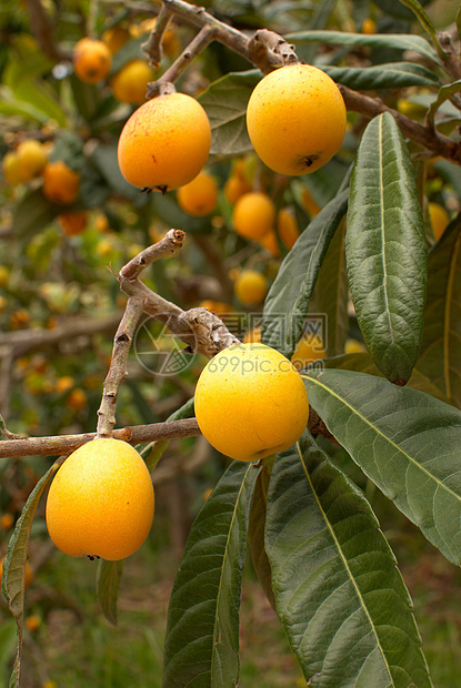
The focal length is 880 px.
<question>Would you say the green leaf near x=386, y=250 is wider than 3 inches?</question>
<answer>No.</answer>
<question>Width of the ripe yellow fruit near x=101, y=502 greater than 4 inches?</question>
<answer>No.</answer>
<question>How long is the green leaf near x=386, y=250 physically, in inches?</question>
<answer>Somewhere around 3.8 inches.</answer>
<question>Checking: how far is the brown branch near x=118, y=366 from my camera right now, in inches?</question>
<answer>Somewhere near 12.6 inches.</answer>
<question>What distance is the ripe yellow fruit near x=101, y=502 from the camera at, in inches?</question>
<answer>It's roughly 11.8 inches from the lens.</answer>
